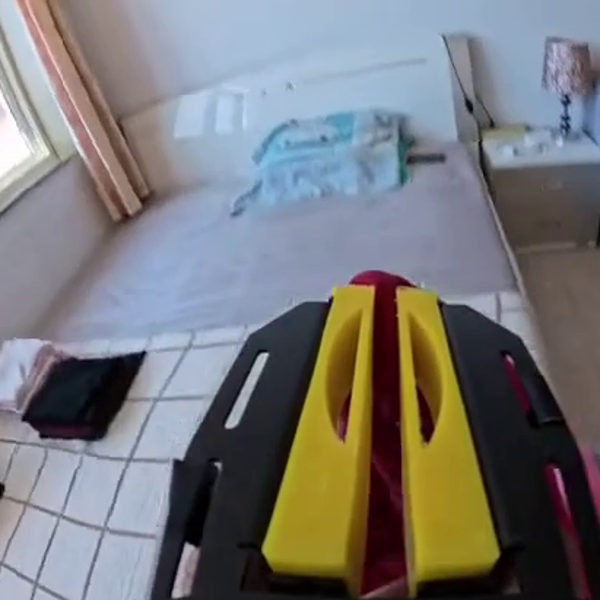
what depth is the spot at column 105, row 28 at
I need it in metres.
2.235m

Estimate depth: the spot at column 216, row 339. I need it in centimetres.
138.7cm

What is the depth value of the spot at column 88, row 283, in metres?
2.141m

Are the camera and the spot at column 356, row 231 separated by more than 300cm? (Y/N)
N

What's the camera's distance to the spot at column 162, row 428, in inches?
45.2in

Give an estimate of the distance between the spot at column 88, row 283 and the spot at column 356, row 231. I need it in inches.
58.5in

